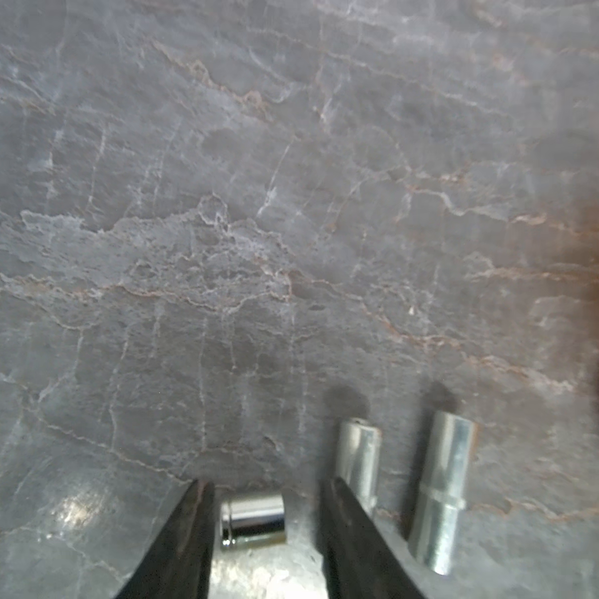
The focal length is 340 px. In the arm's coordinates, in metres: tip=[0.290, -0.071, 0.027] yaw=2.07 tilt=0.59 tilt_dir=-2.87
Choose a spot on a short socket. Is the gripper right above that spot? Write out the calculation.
Short socket: at (252, 518)
Spot straight below the gripper: (256, 462)
Gap right in the image ≈ -0.002 m
Gap up in the image ≈ -0.012 m
Image right, in the arm's axes = (cos(yaw), sin(yaw)) = (cos(2.07), sin(2.07)) = (-0.479, 0.878)
Image up, in the arm's axes = (-sin(yaw), cos(yaw)) = (-0.878, -0.479)
Move = gap right × image right + gap up × image up = -0.002 × (-0.479, 0.878) + (-0.012) × (-0.878, -0.479) = (0.011, 0.004) m
Target = tip + move = (0.290, -0.071) + (0.011, 0.004) = (0.301, -0.067) m
Distance to move = √(0.011² + 0.004²) = 0.012 m
Lined up (within 0.02 m)? 0.012 < 0.02, so yes
